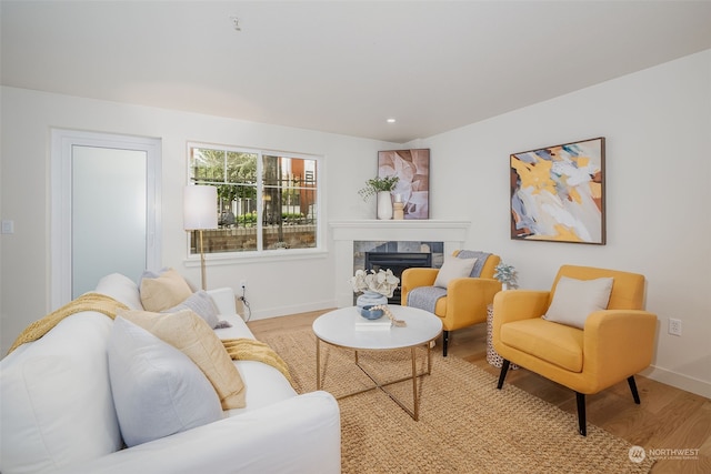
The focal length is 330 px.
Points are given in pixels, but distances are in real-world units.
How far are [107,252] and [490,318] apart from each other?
3726 mm

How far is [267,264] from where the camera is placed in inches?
160

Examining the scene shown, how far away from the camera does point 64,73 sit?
2623mm

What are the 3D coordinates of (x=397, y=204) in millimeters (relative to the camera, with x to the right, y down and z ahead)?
(556, -430, 4449)

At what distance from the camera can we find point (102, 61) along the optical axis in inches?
95.7

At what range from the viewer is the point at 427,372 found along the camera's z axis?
2.54 metres

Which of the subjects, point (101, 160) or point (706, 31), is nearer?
point (706, 31)

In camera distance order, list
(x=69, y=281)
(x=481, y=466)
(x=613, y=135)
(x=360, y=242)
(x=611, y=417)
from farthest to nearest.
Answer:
(x=360, y=242)
(x=69, y=281)
(x=613, y=135)
(x=611, y=417)
(x=481, y=466)

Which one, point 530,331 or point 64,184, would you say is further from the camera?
point 64,184

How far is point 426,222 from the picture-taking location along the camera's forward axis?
13.6 feet

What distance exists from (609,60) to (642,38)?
0.94 feet

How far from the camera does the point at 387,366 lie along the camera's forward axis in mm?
2672

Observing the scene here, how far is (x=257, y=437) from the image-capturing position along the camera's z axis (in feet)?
3.17

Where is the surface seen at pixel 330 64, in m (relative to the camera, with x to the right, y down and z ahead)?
(-0.19, -1.28, 2.48)

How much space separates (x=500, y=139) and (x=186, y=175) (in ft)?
11.3

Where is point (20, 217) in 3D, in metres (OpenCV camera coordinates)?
(-2.96, -0.18, 2.95)

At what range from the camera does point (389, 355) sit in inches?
114

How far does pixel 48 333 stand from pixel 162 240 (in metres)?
2.55

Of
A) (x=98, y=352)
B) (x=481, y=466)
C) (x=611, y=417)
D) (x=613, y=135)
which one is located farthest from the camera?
(x=613, y=135)

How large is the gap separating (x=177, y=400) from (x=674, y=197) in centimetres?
325

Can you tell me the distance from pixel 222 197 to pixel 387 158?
2216 mm

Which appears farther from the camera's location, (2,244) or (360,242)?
(360,242)

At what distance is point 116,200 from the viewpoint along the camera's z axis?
338 centimetres
